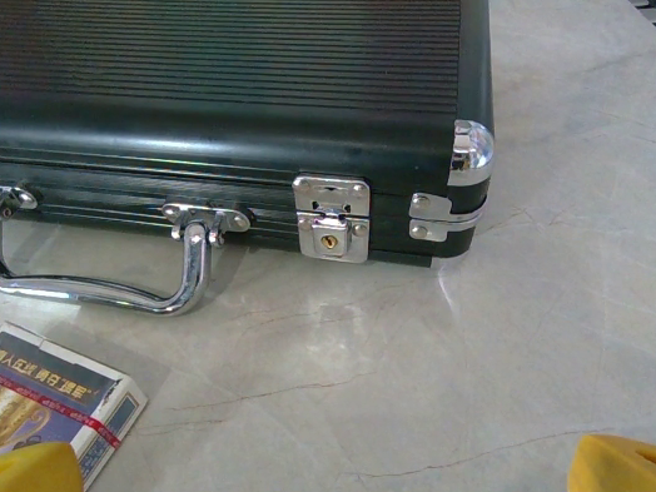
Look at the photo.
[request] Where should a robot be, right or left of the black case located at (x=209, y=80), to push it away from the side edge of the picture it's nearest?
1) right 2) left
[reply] 2
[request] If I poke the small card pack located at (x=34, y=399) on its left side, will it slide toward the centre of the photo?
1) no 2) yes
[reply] 2
